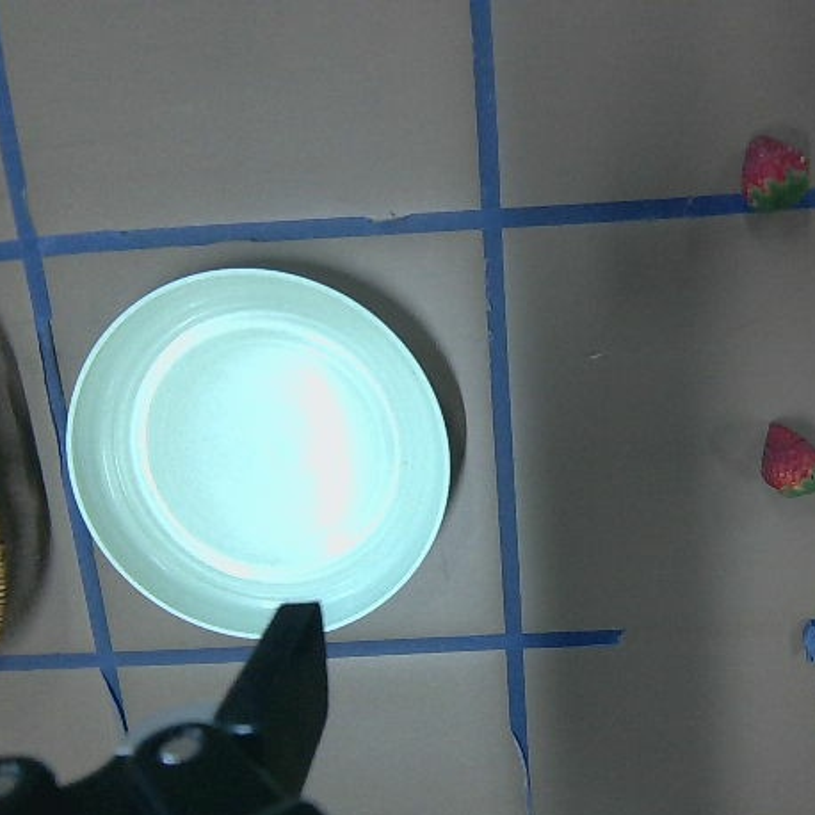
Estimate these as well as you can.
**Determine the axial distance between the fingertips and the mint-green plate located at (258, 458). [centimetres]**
28.4

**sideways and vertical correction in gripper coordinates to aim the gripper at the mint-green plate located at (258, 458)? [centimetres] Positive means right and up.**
[-15.5, -3.9]

